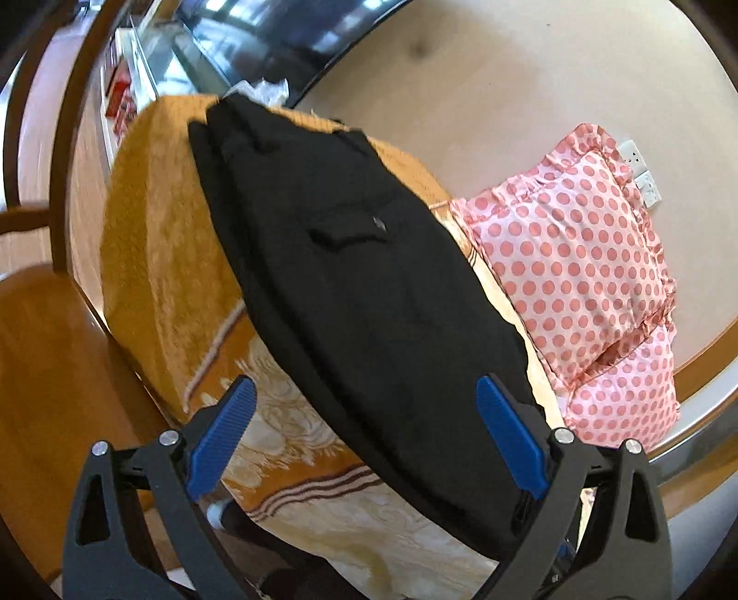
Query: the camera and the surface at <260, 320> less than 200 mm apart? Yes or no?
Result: yes
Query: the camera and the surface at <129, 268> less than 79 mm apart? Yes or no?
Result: no
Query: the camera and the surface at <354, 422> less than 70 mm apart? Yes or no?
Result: no
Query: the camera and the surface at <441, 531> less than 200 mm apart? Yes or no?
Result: yes
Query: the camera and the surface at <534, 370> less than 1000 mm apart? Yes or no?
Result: yes
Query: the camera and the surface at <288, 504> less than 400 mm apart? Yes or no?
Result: yes
